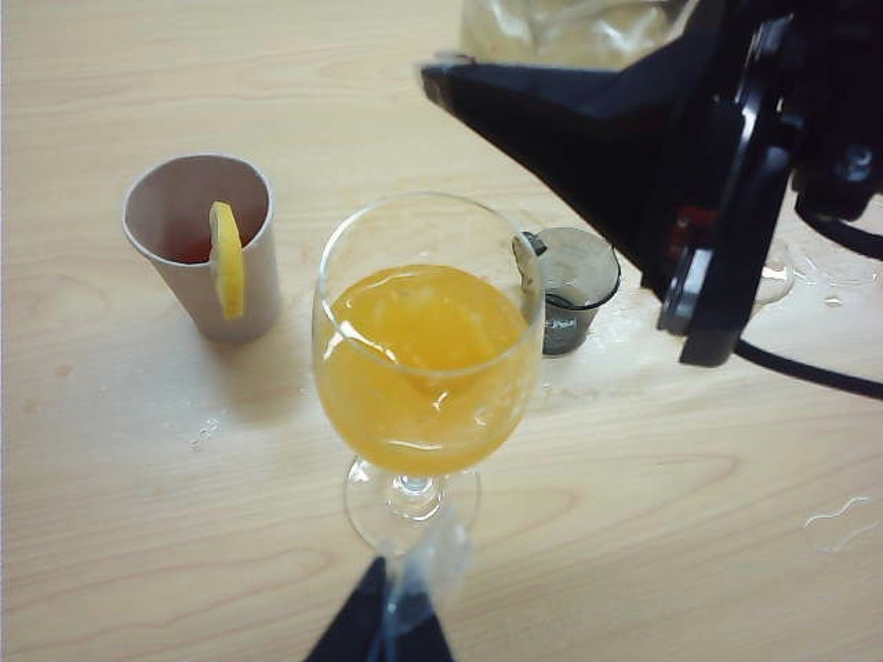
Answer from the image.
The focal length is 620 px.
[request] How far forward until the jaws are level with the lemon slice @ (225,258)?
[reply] 18.7 cm ahead.
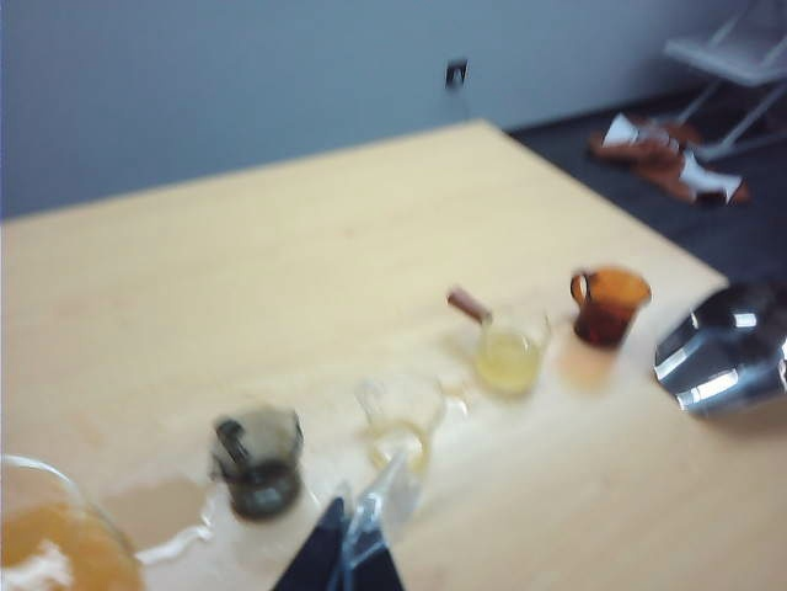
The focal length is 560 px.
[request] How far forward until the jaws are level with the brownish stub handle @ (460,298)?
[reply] 38.9 cm ahead.
